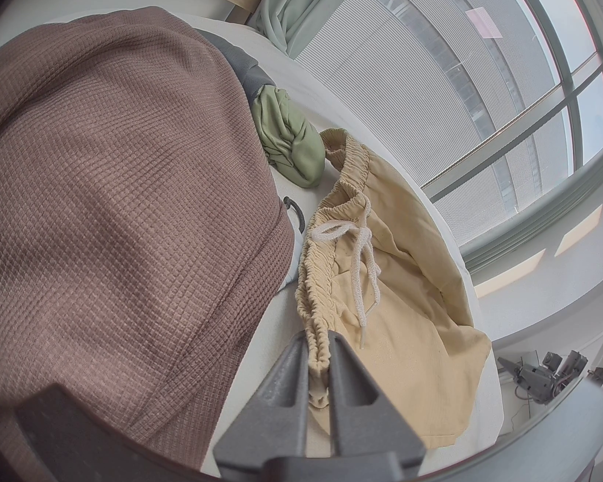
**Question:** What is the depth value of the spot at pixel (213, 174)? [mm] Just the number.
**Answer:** 91

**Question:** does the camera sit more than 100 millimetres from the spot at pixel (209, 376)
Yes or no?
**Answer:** no

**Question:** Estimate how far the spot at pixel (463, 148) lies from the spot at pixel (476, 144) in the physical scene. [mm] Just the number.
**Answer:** 111

